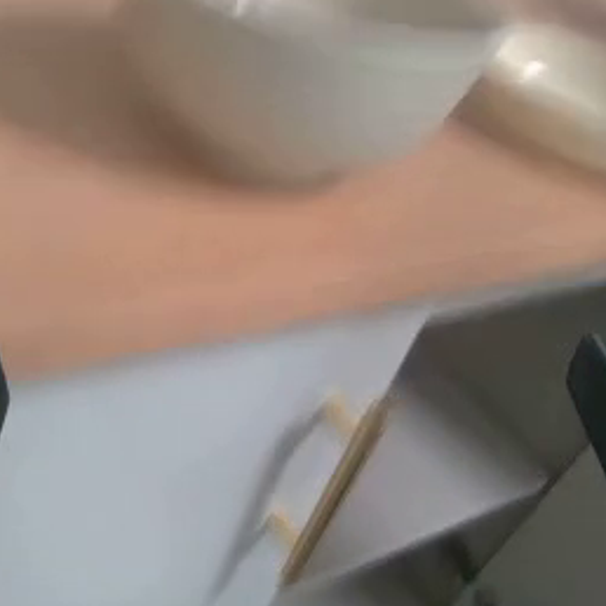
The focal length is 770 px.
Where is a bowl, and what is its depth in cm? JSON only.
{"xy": [308, 64], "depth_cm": 19.7}
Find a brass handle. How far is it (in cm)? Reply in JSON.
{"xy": [365, 426], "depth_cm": 32.5}
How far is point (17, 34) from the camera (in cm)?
31.6
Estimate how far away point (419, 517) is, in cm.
67.7
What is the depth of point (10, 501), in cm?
23.4
